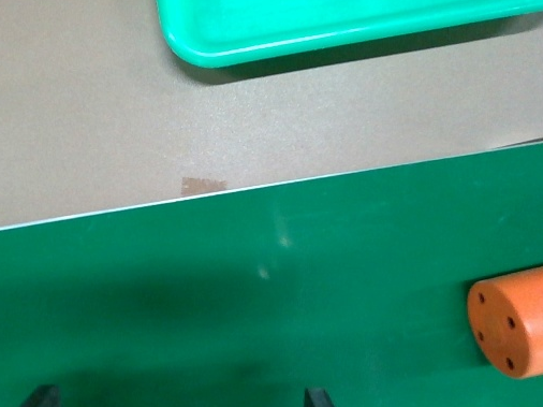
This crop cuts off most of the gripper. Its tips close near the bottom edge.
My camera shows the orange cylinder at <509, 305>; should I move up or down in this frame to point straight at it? Up
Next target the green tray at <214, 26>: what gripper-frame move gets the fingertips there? Right by 13 mm / up by 187 mm / forward by 118 mm
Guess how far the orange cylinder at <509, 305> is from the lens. 176 mm
